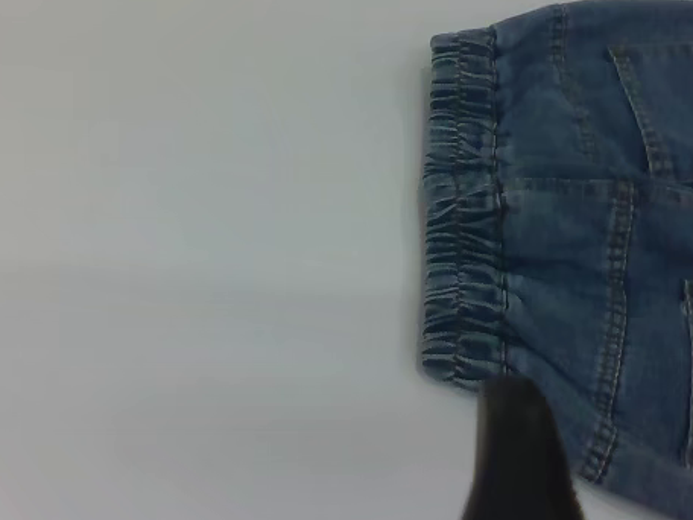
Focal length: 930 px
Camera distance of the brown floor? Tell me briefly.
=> I don't see the brown floor anywhere in the frame.
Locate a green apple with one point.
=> I don't see the green apple anywhere in the frame.
